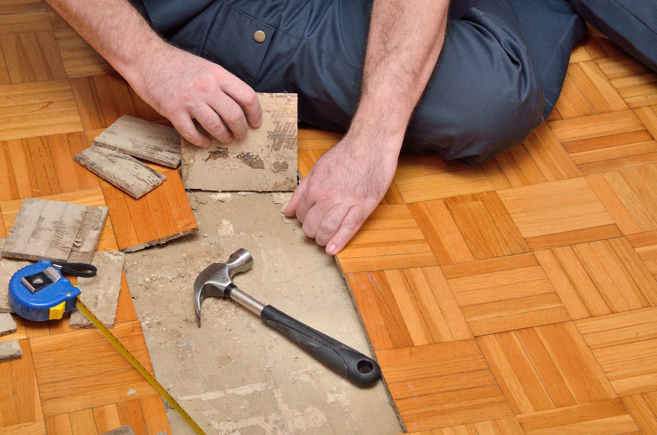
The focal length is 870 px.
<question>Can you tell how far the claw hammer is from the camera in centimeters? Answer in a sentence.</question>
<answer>From the lens, the claw hammer is about 97.2 cm away.</answer>
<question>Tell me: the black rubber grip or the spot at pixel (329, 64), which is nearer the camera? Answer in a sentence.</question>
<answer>Weighing the black rubber grip against the spot at pixel (329, 64) for camera distance, the nearer is the black rubber grip.</answer>
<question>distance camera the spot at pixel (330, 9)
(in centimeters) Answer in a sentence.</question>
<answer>In this image, the depth of the spot at pixel (330, 9) is roughly 116.0 cm.</answer>
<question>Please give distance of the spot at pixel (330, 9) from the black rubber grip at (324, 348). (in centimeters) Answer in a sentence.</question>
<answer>From the spot at pixel (330, 9) to the black rubber grip at (324, 348) it is 46.7 cm.</answer>
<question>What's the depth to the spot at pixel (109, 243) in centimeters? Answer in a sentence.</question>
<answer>The photo places the spot at pixel (109, 243) at a depth of 104.4 cm.</answer>
